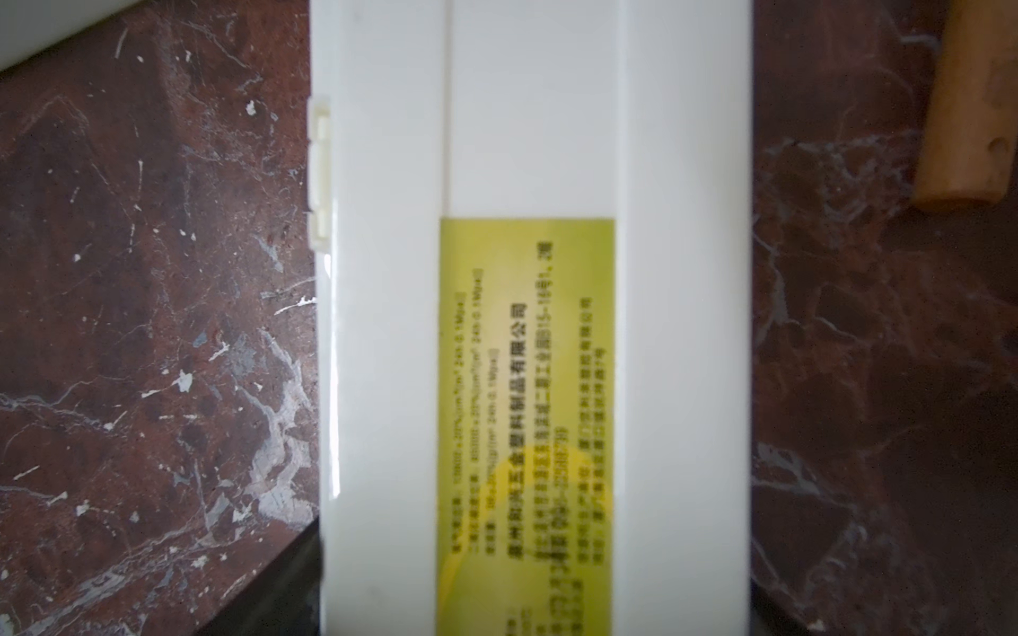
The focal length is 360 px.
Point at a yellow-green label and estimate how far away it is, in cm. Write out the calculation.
Pixel: (528, 274)
Edge pixels: (439, 427), (612, 428)
Size in pixels = sqrt((612 - 439)^2 + (428 - 427)^2) = 173 px
Real size ≈ 2.8 cm
Depth = focal length * real size / size in pixels = 360 * 2.8 / 173 = 5.8 cm
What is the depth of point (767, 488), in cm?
15.0
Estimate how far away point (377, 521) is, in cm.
5.7
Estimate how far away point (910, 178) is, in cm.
14.6
